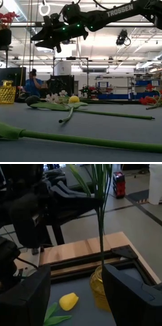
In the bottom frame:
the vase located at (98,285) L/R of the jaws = right
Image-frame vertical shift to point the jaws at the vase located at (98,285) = down
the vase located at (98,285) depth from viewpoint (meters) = 0.30
